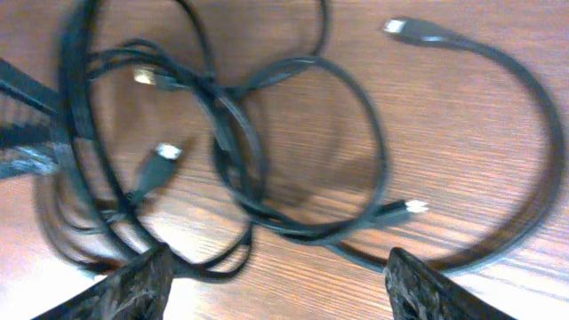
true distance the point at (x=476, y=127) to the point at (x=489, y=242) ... 65mm.
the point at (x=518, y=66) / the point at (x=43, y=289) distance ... 401mm.
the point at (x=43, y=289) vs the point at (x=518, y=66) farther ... The point at (x=43, y=289).
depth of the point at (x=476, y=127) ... 167mm.
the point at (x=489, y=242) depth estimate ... 158mm.
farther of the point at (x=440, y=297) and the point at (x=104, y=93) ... The point at (x=104, y=93).
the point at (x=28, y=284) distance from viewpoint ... 263mm.
